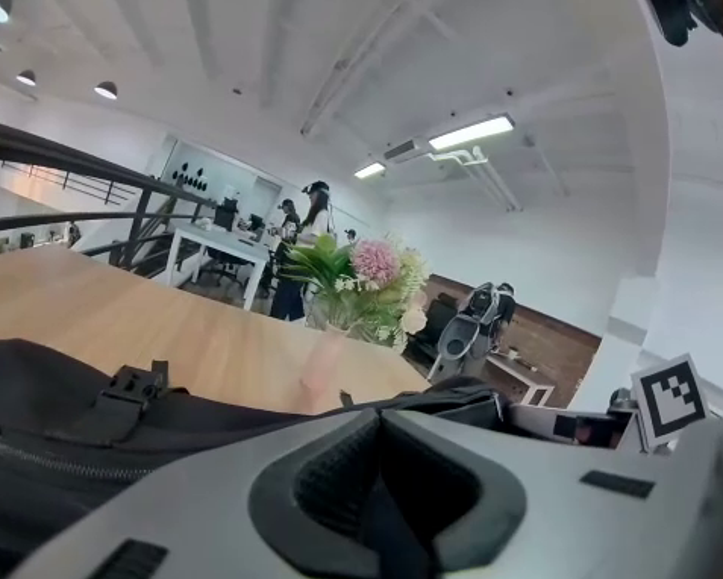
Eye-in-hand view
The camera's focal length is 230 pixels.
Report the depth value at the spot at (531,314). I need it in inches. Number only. 95.4
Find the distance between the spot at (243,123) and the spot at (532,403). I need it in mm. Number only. 7170
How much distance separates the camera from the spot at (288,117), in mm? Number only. 4456
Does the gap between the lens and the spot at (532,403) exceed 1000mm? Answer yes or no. Yes.
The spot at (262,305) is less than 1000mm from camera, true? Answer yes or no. No.
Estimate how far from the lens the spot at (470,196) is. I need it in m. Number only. 3.737
